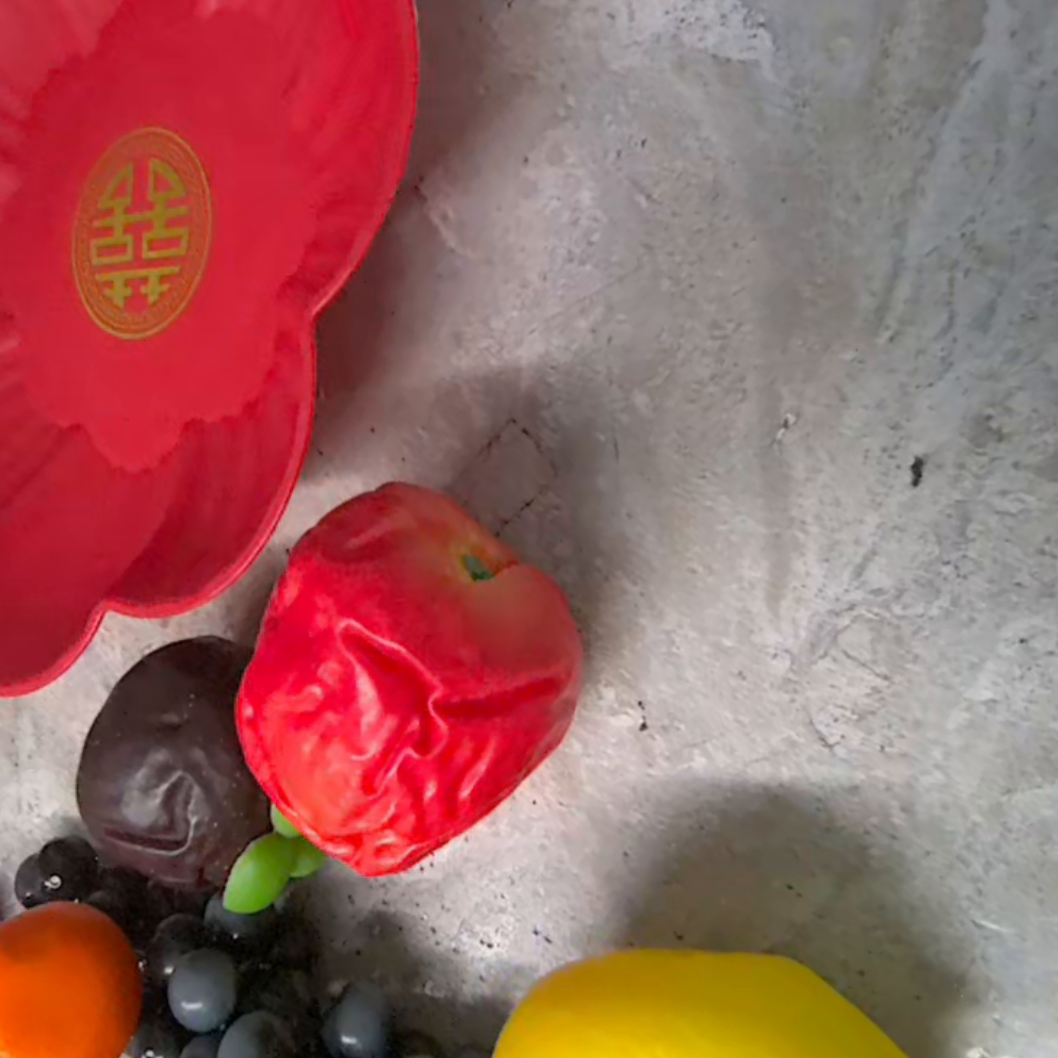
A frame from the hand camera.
Is the breadth of the big red fruit seen at (407, 697) smaller than 30 mm? No
Report the depth value at the big red fruit seen at (407, 697). 187 mm
